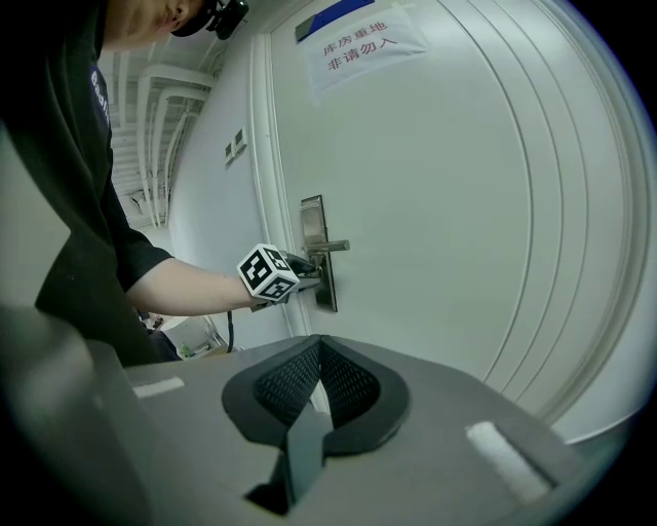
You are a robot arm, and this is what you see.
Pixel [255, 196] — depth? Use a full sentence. Looking through the camera, pixel [255, 196] is about 0.529 metres away.
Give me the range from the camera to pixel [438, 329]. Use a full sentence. The range from the camera to pixel [438, 329] is 0.302 metres.
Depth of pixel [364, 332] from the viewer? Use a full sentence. From the viewpoint of this photo, pixel [364, 332] is 0.423 metres away.
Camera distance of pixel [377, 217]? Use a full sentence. Relative to the camera, pixel [377, 217] sits at a depth of 0.322 metres.
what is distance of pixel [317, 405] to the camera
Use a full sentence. Measured from the camera, pixel [317, 405] is 0.632 metres away.
